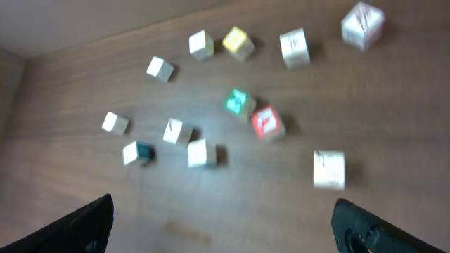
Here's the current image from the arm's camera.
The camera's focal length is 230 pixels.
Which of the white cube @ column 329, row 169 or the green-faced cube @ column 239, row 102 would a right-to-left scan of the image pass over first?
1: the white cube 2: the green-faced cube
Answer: 1: the white cube
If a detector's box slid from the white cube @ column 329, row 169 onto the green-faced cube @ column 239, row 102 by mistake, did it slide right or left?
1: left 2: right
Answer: 1: left
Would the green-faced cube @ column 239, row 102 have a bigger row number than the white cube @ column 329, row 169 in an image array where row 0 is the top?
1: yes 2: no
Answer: 2: no
